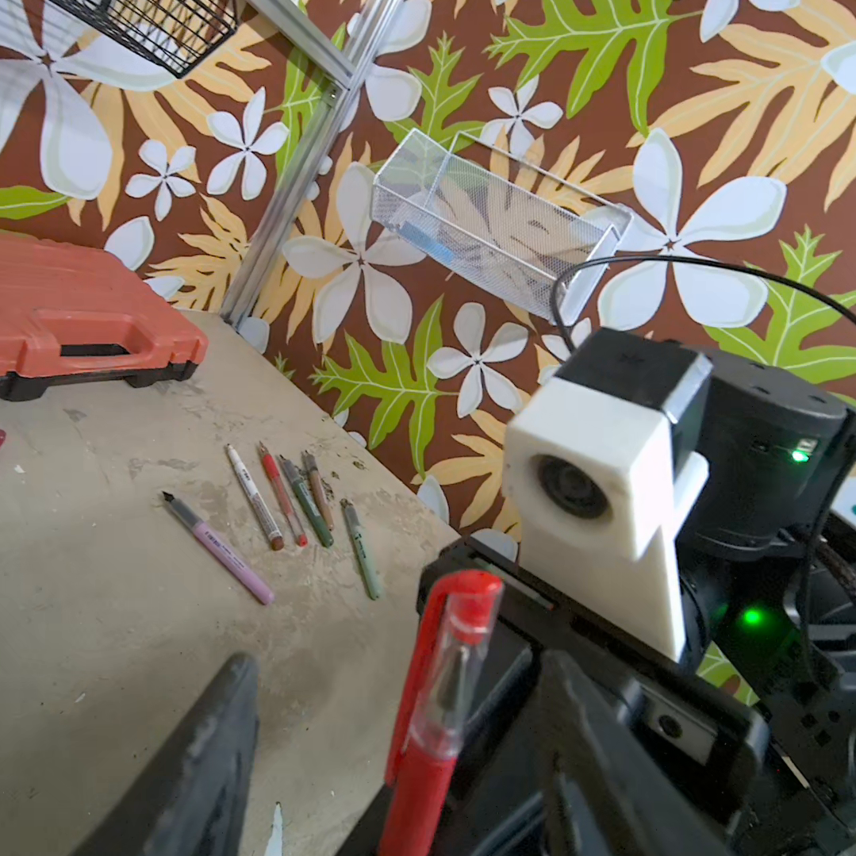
How would the gripper need to translate, in its own coordinates, for its tips to touch the red gel pen seen at (x=456, y=628)?
11 mm to the right, 4 mm up, 8 mm forward

